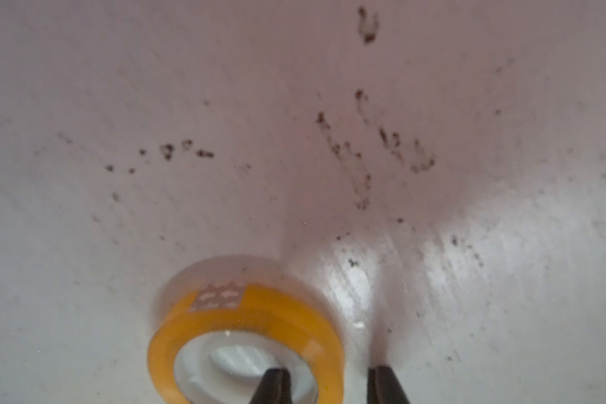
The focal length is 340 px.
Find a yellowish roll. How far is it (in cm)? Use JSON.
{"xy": [228, 316], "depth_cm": 8.3}
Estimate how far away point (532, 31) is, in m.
0.058
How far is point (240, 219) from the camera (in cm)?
7.9
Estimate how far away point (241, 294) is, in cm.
8.5
